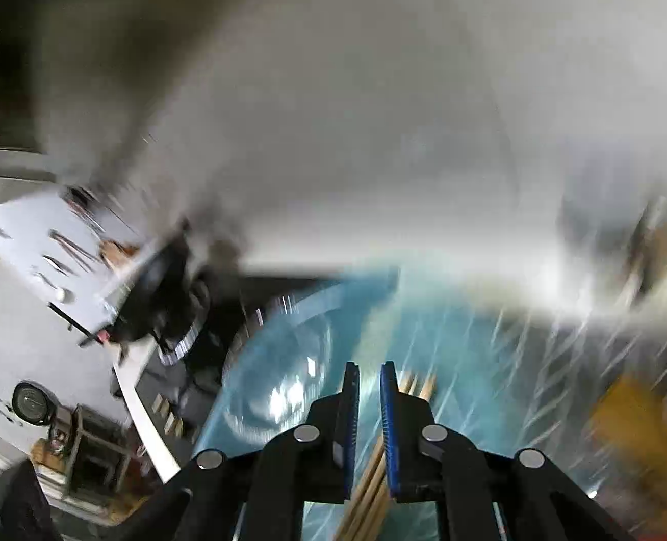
**What depth does the camera see pixel (340, 65) at? Reply in plain English.**
Pixel (340, 65) sits about 28.1 cm away.

**If you stretched a string from pixel (146, 333) straight to pixel (340, 65), how long would it be? Reply in plain English.**
About 68.6 cm.

**depth of pixel (146, 333)
Reply in plain English.**
Maybe 64.4 cm.

**distance pixel (459, 517) and pixel (349, 270)
Reply in plain English.**
About 43.6 cm.

**Which is closer to the camera if you compare pixel (459, 517) and pixel (146, 188)? Reply in plain English.**
Should be pixel (459, 517).

